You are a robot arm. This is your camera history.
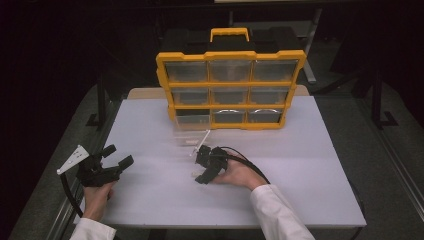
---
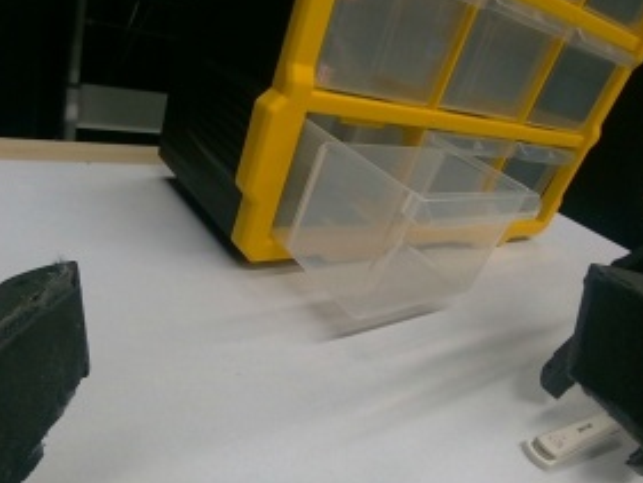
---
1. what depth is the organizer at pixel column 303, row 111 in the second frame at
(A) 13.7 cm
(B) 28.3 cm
(B) 28.3 cm
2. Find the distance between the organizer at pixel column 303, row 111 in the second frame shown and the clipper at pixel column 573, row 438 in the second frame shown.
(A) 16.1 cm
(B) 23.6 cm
(B) 23.6 cm
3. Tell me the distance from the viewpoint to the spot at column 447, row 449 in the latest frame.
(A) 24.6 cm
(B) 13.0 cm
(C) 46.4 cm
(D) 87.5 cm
(A) 24.6 cm
